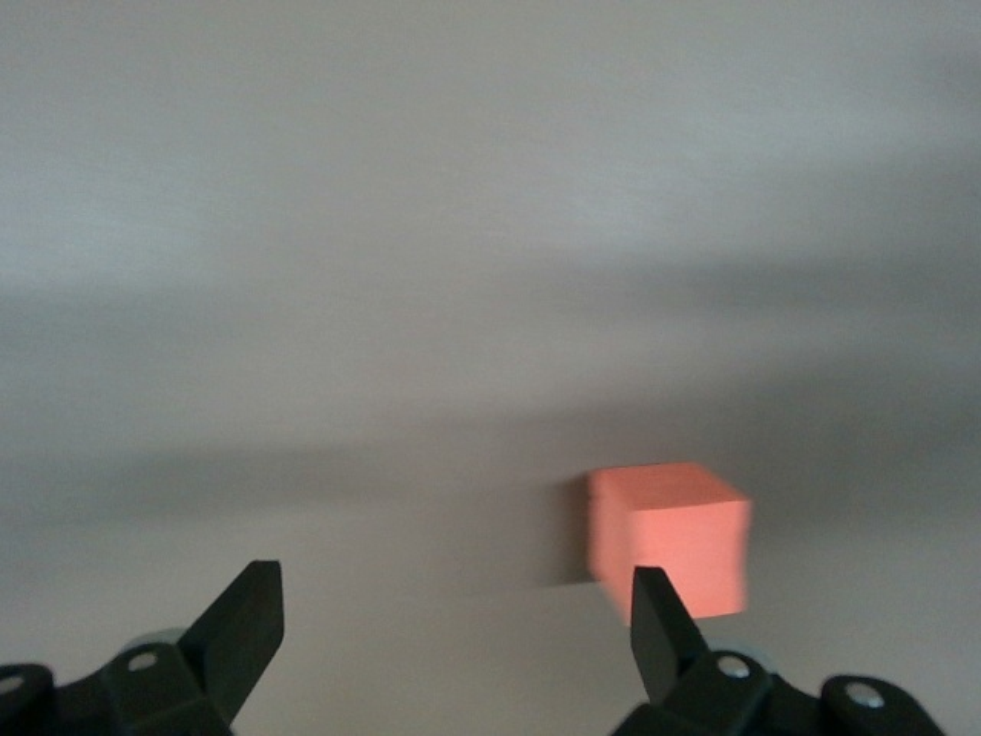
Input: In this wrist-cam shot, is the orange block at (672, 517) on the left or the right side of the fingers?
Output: Right.
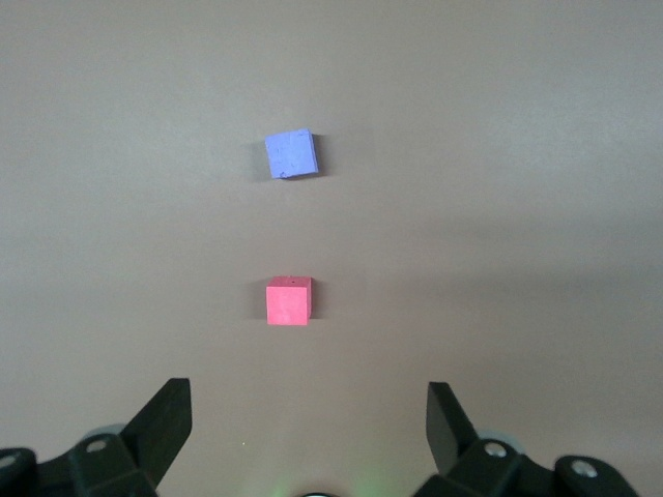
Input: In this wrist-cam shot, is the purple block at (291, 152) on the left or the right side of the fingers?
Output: Left.
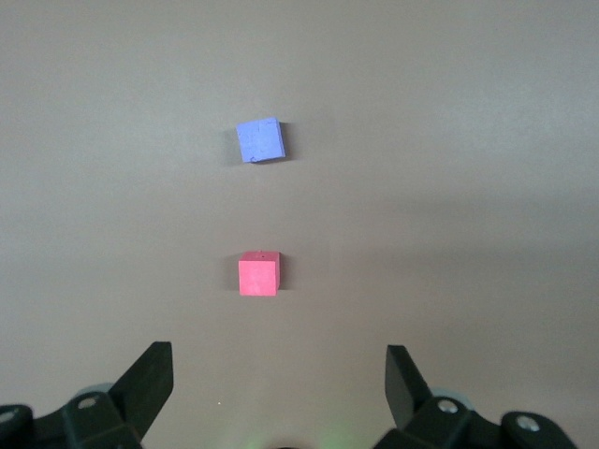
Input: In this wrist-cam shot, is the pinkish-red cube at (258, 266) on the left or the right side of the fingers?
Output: Left.
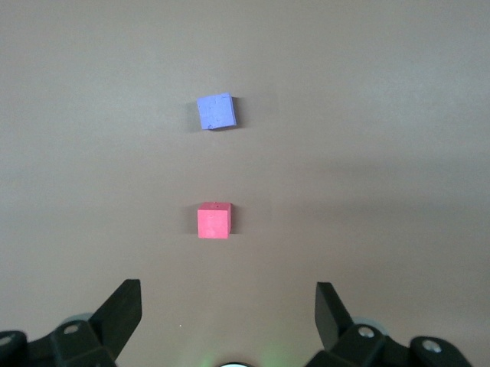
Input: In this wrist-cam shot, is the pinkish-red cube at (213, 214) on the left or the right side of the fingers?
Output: Left.
